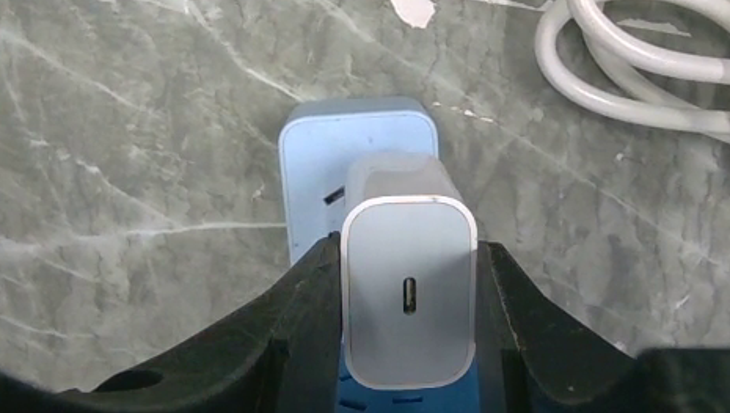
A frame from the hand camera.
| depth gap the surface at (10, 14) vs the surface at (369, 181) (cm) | 5 |
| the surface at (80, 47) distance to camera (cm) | 20 |
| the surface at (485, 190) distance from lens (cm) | 22 |
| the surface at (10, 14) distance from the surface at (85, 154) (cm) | 4 |
